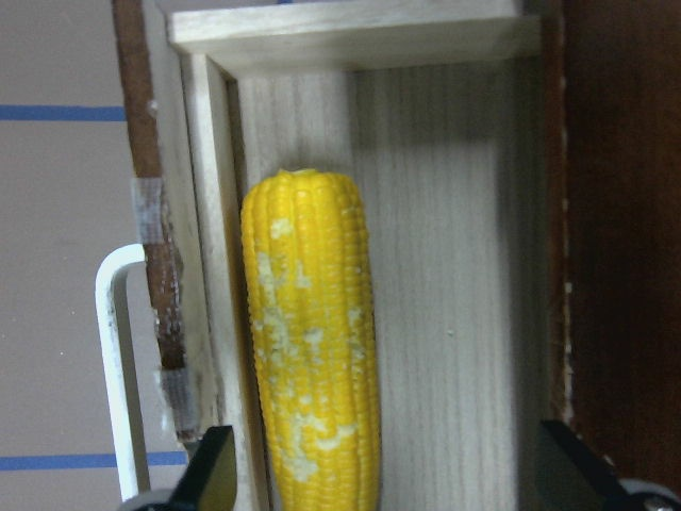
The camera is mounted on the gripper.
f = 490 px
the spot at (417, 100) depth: 21 cm
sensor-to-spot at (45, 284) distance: 34 cm
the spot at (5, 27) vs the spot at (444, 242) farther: the spot at (5, 27)
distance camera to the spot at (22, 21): 32 cm
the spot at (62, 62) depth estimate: 33 cm
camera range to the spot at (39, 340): 34 cm
